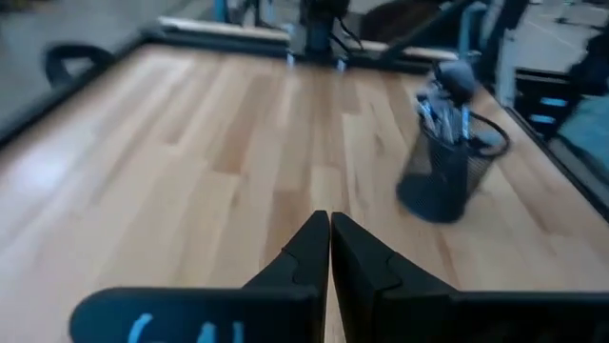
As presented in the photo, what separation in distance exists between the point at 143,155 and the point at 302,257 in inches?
14.57

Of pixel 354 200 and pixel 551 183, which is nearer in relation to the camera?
pixel 354 200

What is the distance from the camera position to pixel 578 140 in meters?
2.442

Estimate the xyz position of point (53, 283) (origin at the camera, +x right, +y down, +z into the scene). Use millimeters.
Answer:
(-205, 88, 248)

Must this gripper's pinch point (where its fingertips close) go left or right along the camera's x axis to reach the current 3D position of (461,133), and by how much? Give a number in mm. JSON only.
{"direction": "right", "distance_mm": 135}

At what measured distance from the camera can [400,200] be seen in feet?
1.186

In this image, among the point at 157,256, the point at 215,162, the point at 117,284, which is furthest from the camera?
the point at 215,162

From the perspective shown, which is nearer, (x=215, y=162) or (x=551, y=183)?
(x=215, y=162)

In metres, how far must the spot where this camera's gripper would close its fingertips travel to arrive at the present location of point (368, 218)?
0.235

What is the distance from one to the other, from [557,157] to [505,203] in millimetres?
175

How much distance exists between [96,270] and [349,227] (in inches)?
10.36

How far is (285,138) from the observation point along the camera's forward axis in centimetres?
43.6

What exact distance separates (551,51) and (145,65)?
151.42 inches

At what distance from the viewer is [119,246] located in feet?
0.917

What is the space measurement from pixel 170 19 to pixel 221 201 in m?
0.636

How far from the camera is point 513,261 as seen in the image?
1.016 ft

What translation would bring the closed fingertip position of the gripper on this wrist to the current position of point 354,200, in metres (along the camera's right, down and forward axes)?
(0.045, 0.010, 0.246)

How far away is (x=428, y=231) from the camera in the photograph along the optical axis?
330 millimetres

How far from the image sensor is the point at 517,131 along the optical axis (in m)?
0.521

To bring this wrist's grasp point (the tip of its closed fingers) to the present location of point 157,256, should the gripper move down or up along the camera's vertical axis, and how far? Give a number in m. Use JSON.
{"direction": "down", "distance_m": 0.054}

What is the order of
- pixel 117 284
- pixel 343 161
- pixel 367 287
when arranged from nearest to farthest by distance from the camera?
pixel 367 287 < pixel 117 284 < pixel 343 161

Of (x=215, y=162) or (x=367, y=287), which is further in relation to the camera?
(x=215, y=162)

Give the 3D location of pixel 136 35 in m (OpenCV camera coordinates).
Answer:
(-0.355, -0.291, 0.639)

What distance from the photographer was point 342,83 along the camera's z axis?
1.966ft

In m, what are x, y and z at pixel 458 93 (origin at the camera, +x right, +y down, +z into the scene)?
(0.149, -0.079, 0.300)

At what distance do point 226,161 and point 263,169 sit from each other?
0.155ft

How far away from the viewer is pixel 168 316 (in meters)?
0.035
